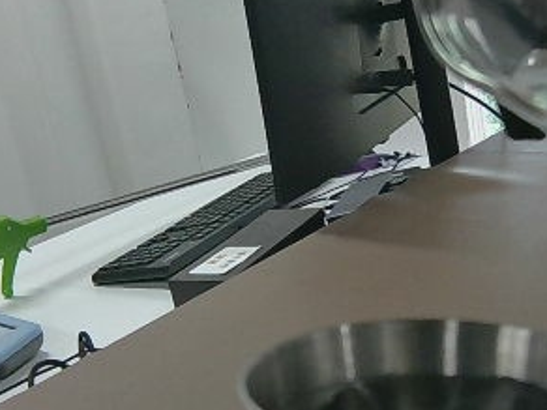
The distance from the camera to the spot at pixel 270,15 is 88 cm.
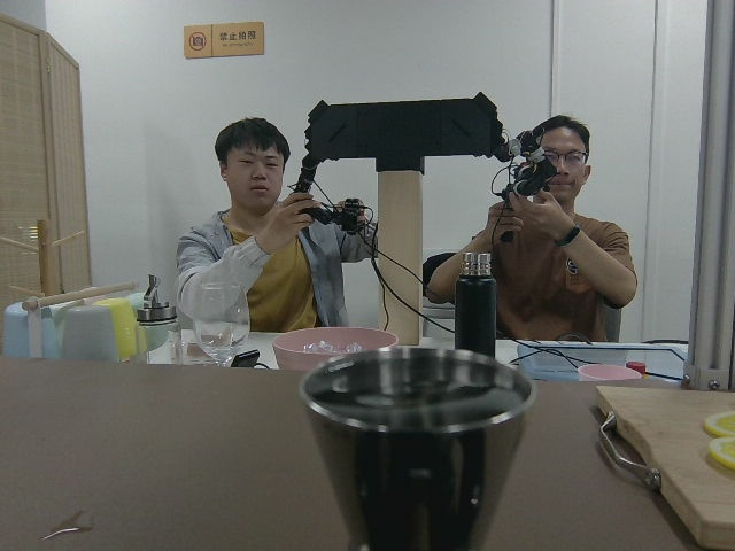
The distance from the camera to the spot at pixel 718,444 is 35 cm.
